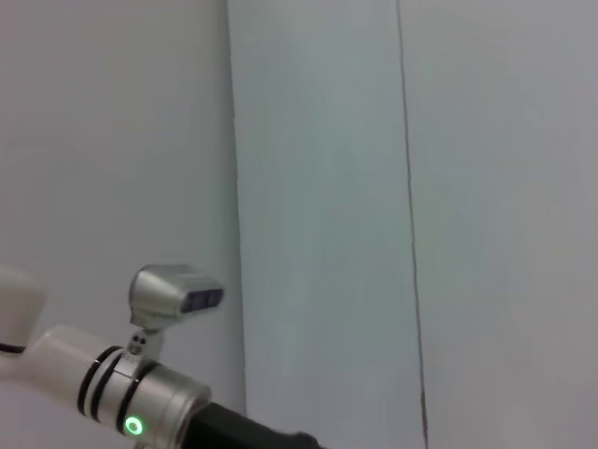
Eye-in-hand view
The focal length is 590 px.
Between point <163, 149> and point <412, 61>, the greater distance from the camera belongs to point <163, 149>.
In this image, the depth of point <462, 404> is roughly 587 mm.
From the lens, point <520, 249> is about 536 mm away.
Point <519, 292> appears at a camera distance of 537 mm.
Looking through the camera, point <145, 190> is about 806 mm away.
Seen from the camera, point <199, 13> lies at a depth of 894 mm.
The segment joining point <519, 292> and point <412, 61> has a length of 273 mm.
